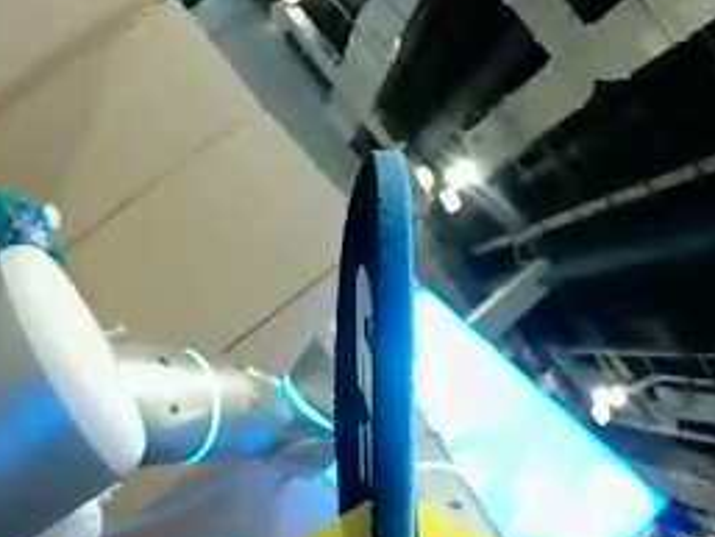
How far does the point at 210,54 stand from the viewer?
2516 mm

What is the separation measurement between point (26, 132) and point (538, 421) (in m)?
2.365

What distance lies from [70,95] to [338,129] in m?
6.630

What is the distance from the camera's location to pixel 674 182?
5.123 m

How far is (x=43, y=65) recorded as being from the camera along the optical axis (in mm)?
2376

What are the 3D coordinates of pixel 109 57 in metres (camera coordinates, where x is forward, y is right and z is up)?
(2.446, -1.163, 0.976)

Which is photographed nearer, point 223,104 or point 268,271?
point 268,271

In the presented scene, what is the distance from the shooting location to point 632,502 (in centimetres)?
132.8

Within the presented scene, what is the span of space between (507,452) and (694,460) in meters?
7.027

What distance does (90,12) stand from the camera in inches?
93.80

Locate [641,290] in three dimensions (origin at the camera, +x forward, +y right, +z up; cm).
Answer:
(630.3, 329.5, -25.4)

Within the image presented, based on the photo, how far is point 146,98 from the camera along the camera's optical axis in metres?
2.411

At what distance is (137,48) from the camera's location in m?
2.477

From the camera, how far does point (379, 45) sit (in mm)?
7404

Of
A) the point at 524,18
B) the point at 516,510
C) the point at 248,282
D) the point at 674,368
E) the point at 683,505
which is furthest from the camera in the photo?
the point at 683,505

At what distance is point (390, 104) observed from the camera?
8.061m

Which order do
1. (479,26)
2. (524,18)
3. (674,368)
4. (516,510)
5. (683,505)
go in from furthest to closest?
1. (683,505)
2. (674,368)
3. (479,26)
4. (524,18)
5. (516,510)

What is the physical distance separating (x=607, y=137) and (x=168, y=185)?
4755mm

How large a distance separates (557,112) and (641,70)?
1.128 metres

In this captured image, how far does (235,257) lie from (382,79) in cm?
621.0

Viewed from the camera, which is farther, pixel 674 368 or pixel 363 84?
pixel 363 84

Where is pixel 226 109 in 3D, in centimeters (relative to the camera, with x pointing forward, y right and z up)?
(243.5, -56.9, 68.0)
